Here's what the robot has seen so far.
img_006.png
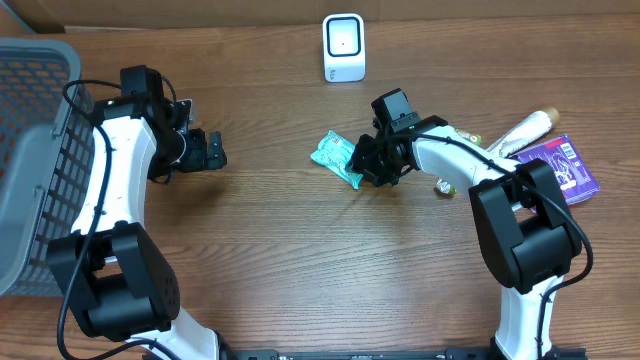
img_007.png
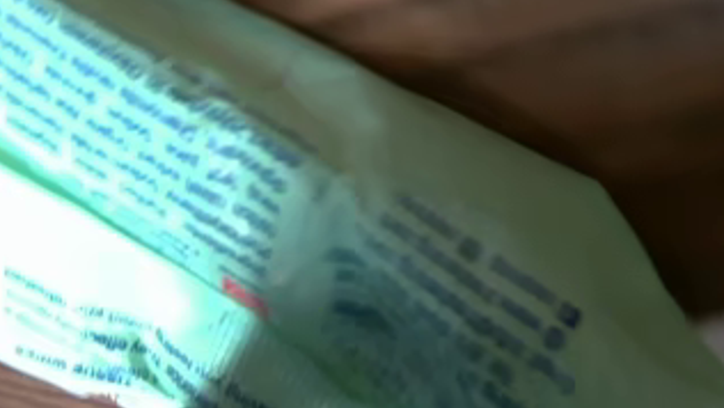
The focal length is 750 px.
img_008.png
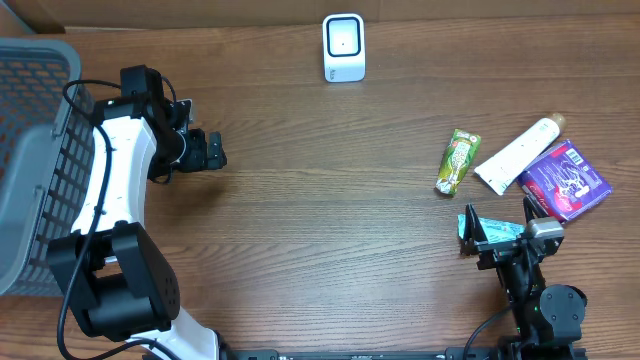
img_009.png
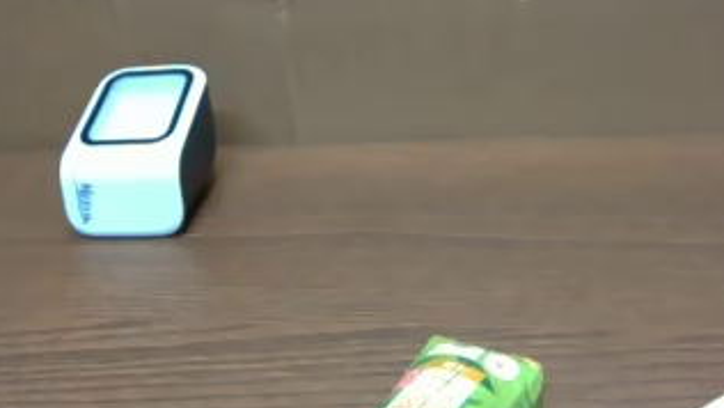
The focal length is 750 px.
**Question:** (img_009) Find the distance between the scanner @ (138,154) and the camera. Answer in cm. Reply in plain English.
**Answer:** Somewhere near 50.8 cm.

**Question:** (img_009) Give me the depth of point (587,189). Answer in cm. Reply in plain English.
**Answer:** Looks like 53.4 cm.

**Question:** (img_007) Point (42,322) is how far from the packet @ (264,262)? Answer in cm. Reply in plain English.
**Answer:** It comes to 4.1 cm.

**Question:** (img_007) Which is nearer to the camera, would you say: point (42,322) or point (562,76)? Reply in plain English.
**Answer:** Should be point (562,76).

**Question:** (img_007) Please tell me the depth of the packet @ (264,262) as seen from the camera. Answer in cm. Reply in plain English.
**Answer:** 7.8 cm from the camera.

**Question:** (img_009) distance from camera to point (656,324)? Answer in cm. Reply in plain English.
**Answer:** About 39.7 cm from the camera.

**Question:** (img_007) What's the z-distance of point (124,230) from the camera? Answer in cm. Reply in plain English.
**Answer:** 8.8 cm from the camera.

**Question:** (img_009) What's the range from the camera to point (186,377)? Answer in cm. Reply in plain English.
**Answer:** About 39.3 cm from the camera.

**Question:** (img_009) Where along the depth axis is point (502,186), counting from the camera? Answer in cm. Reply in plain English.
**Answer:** Point (502,186) sits about 54.9 cm away.

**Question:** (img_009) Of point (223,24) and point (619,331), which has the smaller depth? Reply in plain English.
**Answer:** Point (619,331) is nearer.

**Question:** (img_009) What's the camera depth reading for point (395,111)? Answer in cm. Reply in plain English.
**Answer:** 62.3 cm, roughly.

